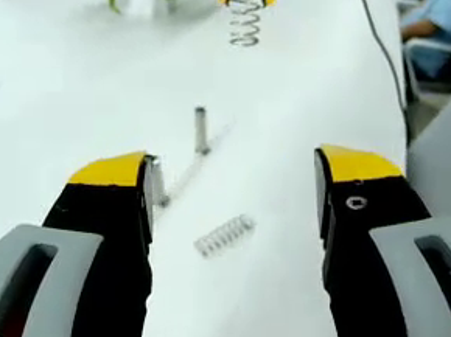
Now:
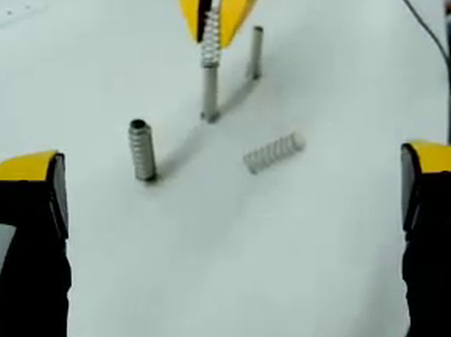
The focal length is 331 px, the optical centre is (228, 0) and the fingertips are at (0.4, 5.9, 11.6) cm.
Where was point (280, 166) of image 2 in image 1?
[232, 248]
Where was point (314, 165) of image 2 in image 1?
[265, 245]
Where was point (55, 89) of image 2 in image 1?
[18, 173]
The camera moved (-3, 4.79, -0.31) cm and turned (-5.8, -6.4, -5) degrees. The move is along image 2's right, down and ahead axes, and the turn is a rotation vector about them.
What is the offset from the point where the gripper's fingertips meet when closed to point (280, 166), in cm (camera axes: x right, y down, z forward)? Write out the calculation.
In image 1: (232, 248)
Lens distortion: too large to triangulate
Depth ~ 23.7 cm
Right of the camera ~ 4.2 cm
Down from the camera ~ 13.2 cm
From the fingertips = (right, down, depth) - fingertips = (4.2, 13.2, 23.7) - (0.4, 5.9, 11.6) = (3.8, 7.3, 12.1) cm
Is that point where the fingertips would close? no
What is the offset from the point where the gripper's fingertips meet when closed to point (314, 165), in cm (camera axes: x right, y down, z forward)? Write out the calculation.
In image 1: (265, 245)
Lens distortion: too large to triangulate
Depth ~ 23.7 cm
Right of the camera ~ 7.0 cm
Down from the camera ~ 13.4 cm
From the fingertips = (right, down, depth) - fingertips = (7.0, 13.4, 23.7) - (0.4, 5.9, 11.6) = (6.6, 7.5, 12.1) cm
Is that point where the fingertips would close? no
